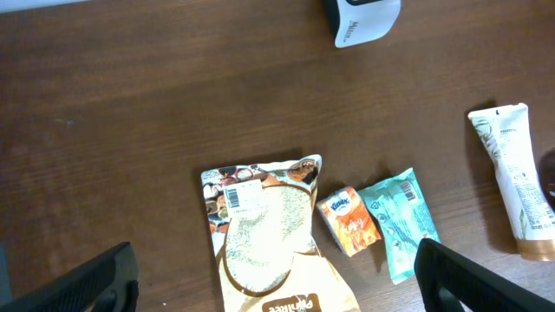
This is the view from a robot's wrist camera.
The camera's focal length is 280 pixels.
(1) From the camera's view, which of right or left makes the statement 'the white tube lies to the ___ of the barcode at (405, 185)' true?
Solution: right
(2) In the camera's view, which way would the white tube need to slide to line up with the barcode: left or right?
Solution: left
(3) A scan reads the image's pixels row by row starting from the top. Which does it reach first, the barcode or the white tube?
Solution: the white tube
